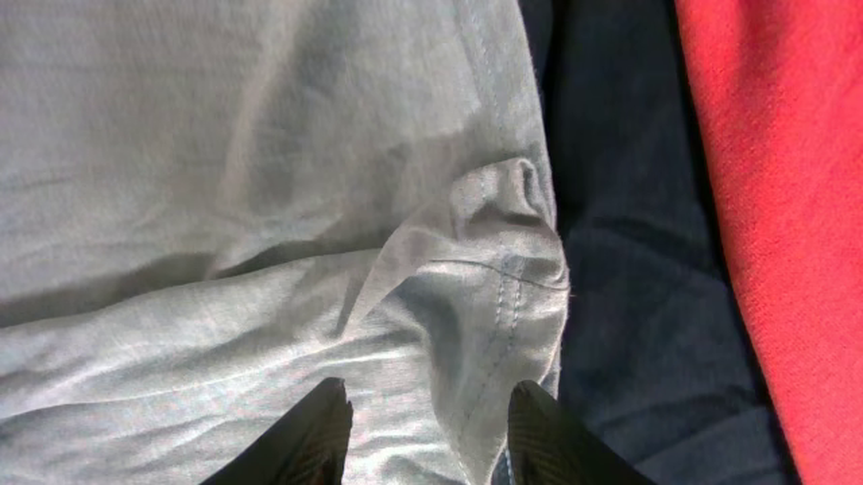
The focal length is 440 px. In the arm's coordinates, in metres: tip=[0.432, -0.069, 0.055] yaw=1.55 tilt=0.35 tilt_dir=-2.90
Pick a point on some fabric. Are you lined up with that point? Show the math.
Fabric: pixel (277, 197)
Spot straight below the gripper: (440, 337)
Offset right in the image ≈ -0.061 m
Offset up in the image ≈ 0.044 m
Image right, in the arm's axes = (cos(yaw), sin(yaw)) = (cos(1.55), sin(1.55)) = (0.021, 1.000)
Image up, in the arm's axes = (-sin(yaw), cos(yaw)) = (-1.000, 0.021)
Move = offset right * image right + offset up * image up = -0.061 * (0.021, 1.000) + 0.044 * (-1.000, 0.021) = (-0.045, -0.060) m
Target = tip + move = (0.432, -0.069) + (-0.045, -0.060) = (0.387, -0.129) m
Length of the move = sqrt((-0.045)^2 + (-0.060)^2) = 0.075 m
Lined up (within 0.02 m)? 0.075 >= 0.02, so no
